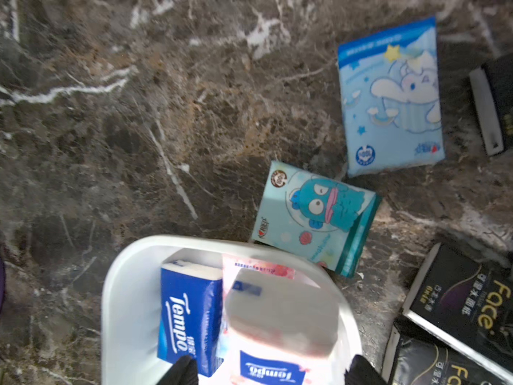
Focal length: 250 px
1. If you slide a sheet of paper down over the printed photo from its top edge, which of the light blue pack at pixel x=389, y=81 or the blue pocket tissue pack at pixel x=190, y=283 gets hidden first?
the light blue pack
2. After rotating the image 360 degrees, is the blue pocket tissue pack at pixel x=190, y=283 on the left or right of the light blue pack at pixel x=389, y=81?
left
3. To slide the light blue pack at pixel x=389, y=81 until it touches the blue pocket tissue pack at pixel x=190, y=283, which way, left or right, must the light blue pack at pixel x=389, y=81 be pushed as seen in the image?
left
